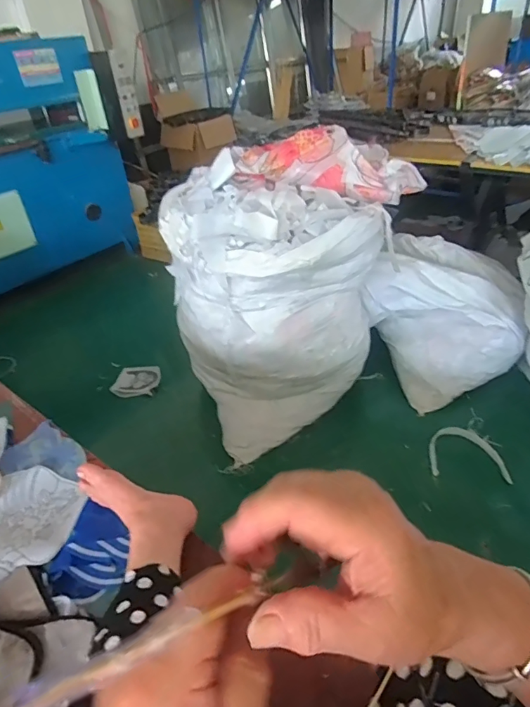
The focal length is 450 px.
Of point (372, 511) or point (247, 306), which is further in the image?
point (247, 306)

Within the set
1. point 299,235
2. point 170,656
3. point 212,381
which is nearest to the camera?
point 170,656

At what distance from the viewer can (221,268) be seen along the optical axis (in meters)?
1.362

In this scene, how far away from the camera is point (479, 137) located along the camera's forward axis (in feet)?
6.983

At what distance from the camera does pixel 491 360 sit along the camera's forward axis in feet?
5.878

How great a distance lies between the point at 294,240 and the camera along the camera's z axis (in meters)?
1.327

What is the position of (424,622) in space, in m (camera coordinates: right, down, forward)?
(0.066, 0.112, 0.185)

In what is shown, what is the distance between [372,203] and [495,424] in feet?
3.073

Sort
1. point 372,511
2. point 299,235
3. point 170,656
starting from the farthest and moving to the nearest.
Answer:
point 299,235, point 372,511, point 170,656

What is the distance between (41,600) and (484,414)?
5.211 ft

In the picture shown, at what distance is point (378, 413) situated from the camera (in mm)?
1894

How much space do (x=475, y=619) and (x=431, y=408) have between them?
1650 millimetres

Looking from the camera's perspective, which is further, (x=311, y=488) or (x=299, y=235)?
(x=299, y=235)

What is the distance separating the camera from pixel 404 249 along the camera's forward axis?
2157mm

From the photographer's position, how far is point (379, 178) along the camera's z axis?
1478 millimetres

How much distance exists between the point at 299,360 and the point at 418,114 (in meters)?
1.775

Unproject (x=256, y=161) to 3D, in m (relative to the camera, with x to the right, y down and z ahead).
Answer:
(-0.028, -0.660, 1.536)

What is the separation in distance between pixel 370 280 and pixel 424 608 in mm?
1773

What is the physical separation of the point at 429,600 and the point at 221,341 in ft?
4.400

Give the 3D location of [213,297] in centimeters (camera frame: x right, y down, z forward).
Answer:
(-16.7, -18.1, 144.5)

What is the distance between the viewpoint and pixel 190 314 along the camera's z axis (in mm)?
1598

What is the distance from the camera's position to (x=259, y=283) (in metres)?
1.387

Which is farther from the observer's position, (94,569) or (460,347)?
(460,347)
